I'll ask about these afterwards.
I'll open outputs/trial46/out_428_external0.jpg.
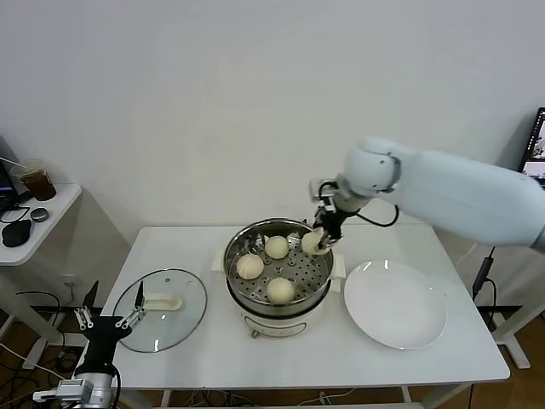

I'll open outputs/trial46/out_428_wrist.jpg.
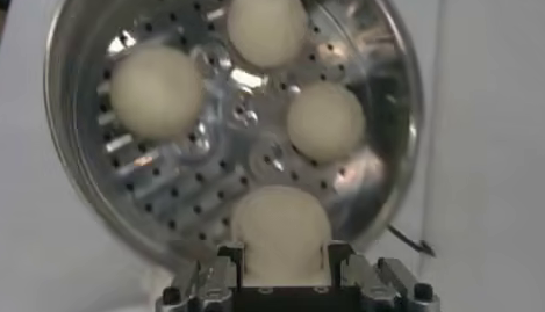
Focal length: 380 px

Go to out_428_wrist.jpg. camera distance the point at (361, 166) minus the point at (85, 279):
-3 inches
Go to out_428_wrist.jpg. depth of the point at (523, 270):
17 inches
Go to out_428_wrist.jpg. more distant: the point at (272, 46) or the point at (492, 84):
the point at (492, 84)
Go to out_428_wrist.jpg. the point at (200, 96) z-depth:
12 inches
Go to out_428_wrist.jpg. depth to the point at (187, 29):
14 inches
